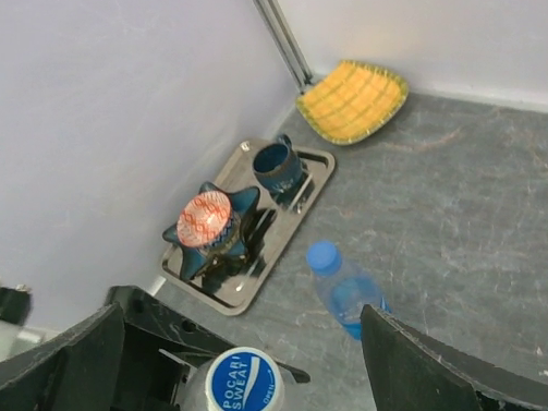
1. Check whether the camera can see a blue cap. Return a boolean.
true
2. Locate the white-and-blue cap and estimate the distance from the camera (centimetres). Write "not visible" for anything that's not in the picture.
(x=242, y=390), 16.4cm
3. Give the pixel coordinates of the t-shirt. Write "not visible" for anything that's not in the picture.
not visible
